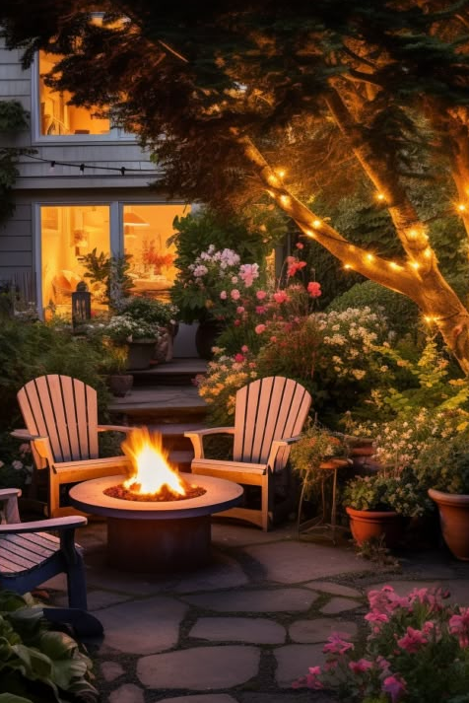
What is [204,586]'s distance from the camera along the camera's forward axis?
18.1 ft

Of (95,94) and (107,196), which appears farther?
(107,196)

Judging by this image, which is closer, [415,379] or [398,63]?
[398,63]

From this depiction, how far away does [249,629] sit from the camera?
4771mm

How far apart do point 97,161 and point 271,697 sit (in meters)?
10.0

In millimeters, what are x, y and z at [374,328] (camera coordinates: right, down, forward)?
(1184, -191, 8363)

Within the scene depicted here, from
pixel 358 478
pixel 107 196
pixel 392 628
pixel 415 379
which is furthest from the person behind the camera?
pixel 107 196

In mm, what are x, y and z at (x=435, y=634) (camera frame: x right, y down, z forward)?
(577, 810, 2851)

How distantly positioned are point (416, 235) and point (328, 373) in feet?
4.15

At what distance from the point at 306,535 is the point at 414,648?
401cm

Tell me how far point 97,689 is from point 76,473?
303 cm

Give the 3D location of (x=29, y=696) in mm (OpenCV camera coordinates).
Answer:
(-718, 1204, 3454)

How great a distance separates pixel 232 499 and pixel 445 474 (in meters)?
1.34

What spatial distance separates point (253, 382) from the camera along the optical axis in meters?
7.54

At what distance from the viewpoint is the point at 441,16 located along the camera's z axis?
5277 mm

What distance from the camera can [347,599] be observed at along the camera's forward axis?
5244 mm

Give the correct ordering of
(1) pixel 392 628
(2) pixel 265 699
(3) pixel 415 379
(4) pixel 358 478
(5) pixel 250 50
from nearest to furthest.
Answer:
(1) pixel 392 628
(2) pixel 265 699
(5) pixel 250 50
(4) pixel 358 478
(3) pixel 415 379

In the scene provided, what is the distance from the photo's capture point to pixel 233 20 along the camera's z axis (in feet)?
17.5

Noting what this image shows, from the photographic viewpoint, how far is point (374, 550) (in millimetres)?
6139

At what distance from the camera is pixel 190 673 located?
13.8 feet

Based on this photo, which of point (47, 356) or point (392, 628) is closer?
point (392, 628)

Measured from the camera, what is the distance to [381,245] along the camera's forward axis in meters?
12.6

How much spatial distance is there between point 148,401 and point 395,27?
5.19 meters
